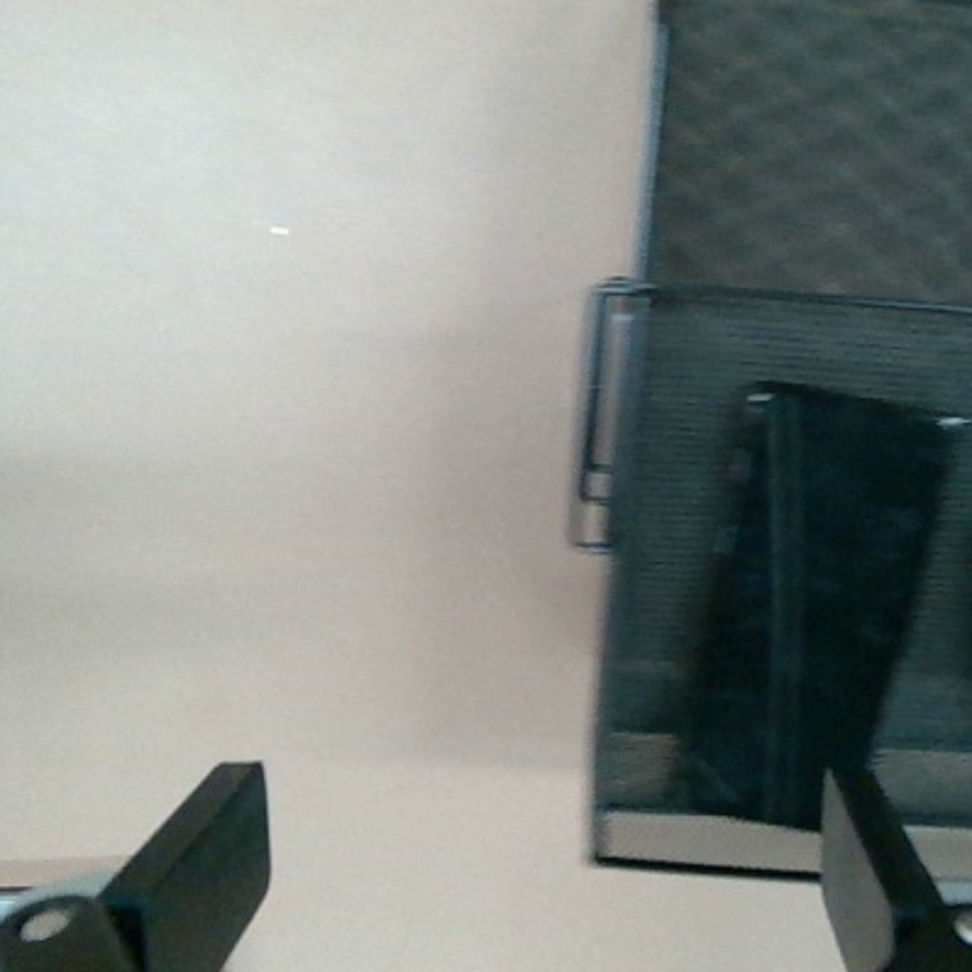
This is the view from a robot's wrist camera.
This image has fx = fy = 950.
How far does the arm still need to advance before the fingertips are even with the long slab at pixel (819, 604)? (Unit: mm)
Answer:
about 157 mm
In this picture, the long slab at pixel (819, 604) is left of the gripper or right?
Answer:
right
